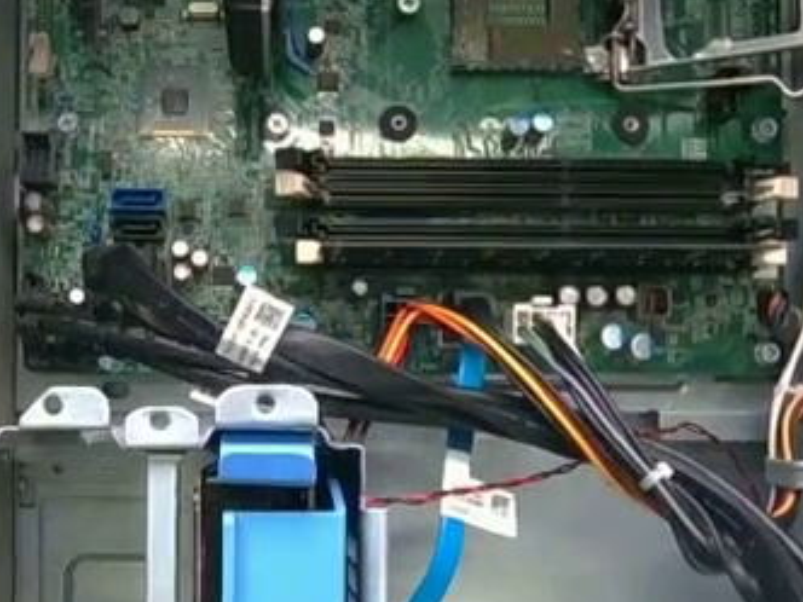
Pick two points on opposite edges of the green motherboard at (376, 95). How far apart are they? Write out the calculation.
True size ≈ 24.3 cm
Edge pixels: (22, 92), (779, 100)
Size in pixels = √((779 − 22)² + (100 − 92)²) = 757 px
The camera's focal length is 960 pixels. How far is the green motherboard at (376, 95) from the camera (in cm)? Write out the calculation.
Distance = focal length × true size ÷ size in pixels = 960 × 24.3 ÷ 757 = 30.8 cm
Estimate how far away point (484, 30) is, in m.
0.307
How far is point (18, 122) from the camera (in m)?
0.305
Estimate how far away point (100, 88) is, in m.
0.306
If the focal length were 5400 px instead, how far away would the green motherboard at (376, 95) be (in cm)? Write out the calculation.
Distance = focal length × true size ÷ size in pixels = 5400 × 24.3 ÷ 757 = 173.3 cm
